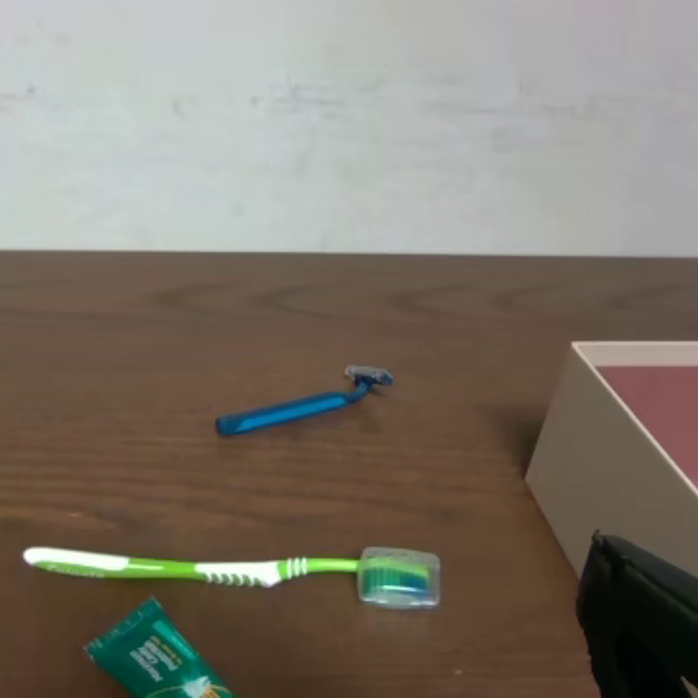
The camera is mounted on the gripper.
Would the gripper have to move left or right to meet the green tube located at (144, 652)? left
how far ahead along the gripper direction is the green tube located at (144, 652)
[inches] 3.9
